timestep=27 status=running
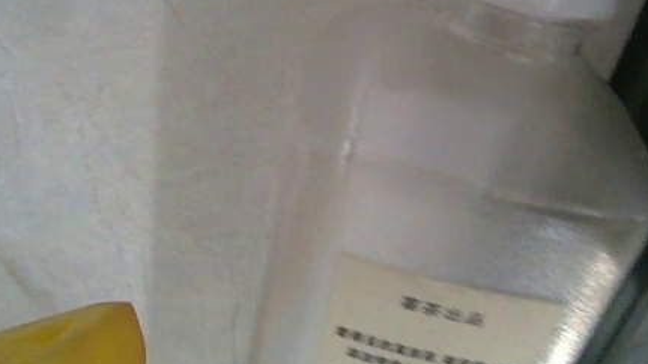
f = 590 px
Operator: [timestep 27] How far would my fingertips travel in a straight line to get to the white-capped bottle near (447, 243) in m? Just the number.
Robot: 0.022
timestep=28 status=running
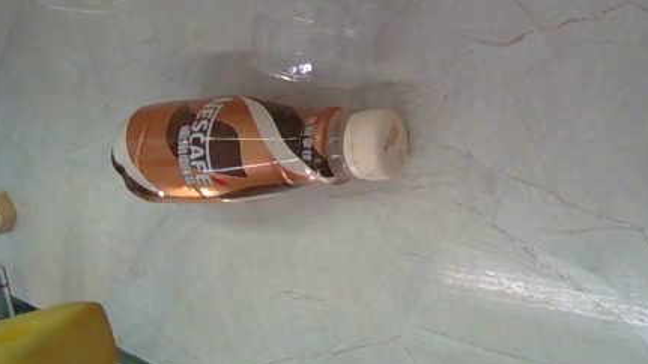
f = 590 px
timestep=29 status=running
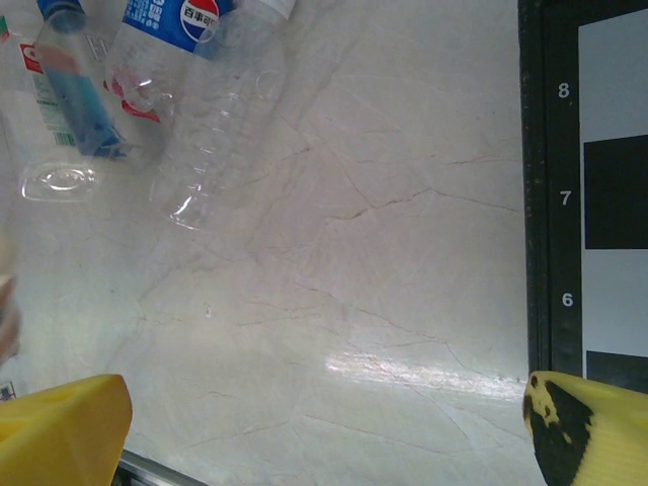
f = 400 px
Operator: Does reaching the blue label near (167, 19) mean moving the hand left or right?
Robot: left
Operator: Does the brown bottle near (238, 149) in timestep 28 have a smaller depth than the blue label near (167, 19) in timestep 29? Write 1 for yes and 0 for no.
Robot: 0
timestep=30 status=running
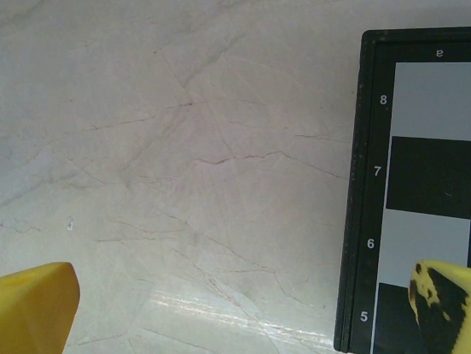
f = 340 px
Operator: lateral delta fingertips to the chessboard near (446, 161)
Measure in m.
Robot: right by 0.106
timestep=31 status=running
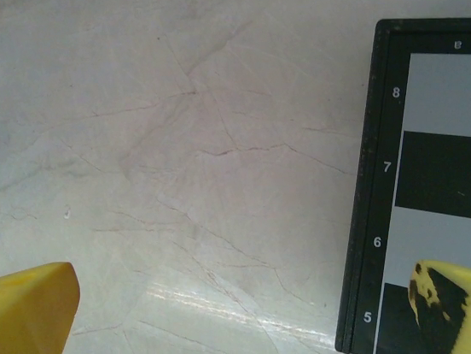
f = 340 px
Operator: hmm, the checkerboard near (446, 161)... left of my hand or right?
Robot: right
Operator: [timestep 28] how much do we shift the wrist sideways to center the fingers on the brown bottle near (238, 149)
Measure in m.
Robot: left by 0.077
